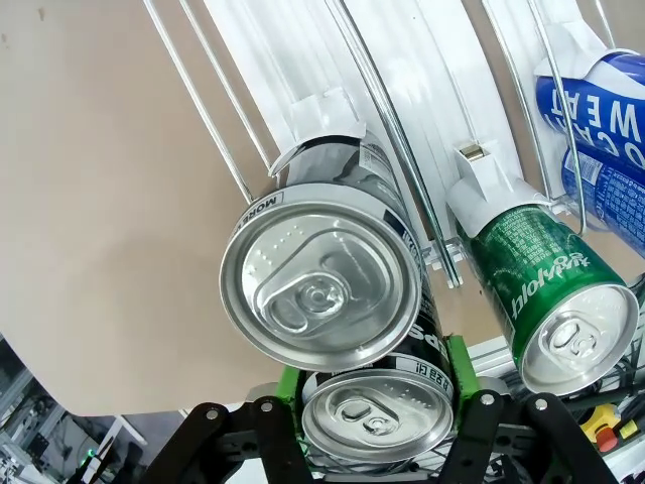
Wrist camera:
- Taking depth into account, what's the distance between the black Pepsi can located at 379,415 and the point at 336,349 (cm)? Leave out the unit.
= 2.7
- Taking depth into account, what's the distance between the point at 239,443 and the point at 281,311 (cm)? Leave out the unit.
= 4.2
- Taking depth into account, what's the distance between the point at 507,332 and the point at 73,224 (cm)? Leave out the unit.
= 32.7
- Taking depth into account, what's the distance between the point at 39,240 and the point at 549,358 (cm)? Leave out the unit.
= 39.8
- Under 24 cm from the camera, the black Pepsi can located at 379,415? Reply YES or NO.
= YES
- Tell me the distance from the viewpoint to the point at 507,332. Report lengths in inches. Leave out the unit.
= 4.8
